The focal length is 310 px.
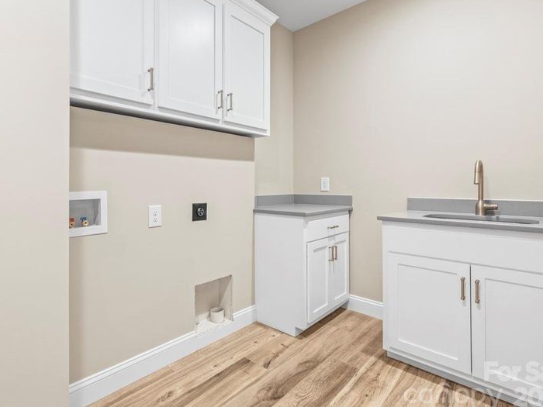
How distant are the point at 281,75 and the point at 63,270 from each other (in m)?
2.40

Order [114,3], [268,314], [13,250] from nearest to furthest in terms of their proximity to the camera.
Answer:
[13,250] < [114,3] < [268,314]

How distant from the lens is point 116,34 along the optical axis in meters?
1.38

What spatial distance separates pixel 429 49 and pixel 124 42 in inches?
80.0

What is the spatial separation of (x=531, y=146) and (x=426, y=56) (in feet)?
2.94

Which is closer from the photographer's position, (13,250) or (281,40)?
(13,250)

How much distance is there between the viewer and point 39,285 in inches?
43.3

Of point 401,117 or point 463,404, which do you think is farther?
point 401,117

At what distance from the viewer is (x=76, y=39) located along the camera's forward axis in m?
1.27

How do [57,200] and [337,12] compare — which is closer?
[57,200]

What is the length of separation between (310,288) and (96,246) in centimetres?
139

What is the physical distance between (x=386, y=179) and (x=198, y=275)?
159 cm

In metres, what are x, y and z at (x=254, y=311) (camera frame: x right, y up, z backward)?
(-0.14, -0.83, -2.43)

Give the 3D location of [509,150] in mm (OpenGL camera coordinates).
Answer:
(1453, 334, -2025)

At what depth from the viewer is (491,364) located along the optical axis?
5.36 ft

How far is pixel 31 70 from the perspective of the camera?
3.44ft

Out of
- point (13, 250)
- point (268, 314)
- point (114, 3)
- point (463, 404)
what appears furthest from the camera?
point (268, 314)

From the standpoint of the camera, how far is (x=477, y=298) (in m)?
1.66

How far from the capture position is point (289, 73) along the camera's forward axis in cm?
294

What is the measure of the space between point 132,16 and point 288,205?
5.93ft

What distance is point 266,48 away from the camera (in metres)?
2.26

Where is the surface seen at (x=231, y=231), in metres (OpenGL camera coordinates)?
(-0.30, -0.20, -2.24)

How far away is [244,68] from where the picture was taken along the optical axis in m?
2.09
